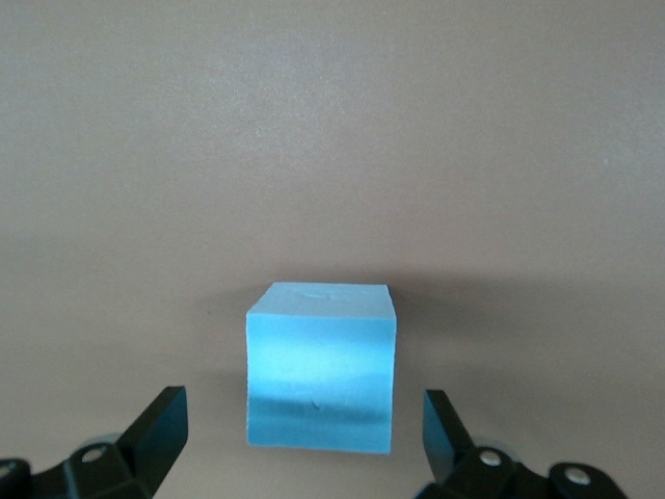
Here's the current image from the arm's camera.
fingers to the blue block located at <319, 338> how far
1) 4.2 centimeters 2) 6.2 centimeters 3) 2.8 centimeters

3)

